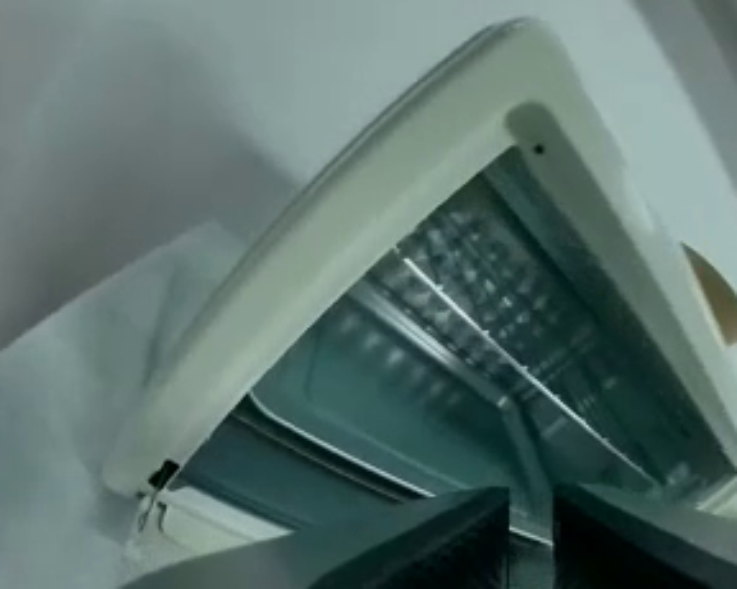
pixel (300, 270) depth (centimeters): 12.2
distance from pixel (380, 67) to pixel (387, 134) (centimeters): 42.2
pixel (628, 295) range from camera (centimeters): 12.1
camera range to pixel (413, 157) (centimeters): 10.4
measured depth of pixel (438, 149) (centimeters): 10.2
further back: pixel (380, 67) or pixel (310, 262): pixel (380, 67)
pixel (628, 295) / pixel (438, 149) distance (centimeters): 9.0
